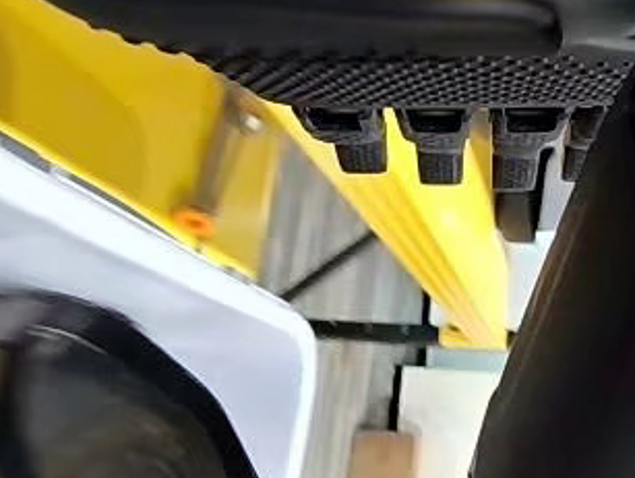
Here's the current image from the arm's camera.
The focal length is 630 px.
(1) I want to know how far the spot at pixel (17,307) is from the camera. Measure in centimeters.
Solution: 36.4 centimeters
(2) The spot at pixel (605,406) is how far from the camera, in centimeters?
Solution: 6.1 centimeters
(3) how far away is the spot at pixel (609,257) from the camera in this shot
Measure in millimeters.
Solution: 59 millimeters
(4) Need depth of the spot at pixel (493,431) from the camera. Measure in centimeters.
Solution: 8.3 centimeters
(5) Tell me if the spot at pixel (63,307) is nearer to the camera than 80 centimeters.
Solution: yep
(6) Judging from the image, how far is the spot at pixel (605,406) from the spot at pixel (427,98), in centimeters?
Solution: 5.2 centimeters
